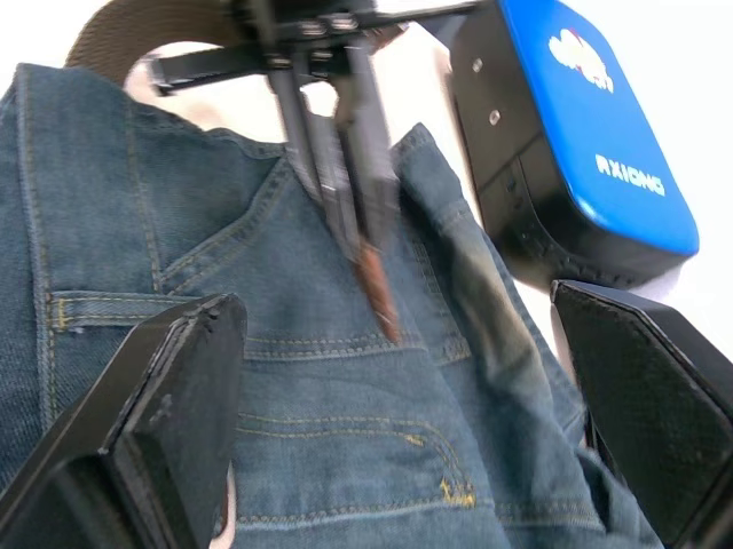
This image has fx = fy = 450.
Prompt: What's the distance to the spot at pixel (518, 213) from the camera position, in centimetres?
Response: 39.6 cm

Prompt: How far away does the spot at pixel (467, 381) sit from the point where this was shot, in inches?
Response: 10.8 in

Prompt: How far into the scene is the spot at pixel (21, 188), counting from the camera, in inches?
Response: 6.7 in

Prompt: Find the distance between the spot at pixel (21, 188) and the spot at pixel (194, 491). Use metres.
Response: 0.163 m

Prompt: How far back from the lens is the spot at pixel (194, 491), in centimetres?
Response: 6.6 cm

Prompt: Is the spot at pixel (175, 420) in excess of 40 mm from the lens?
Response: yes

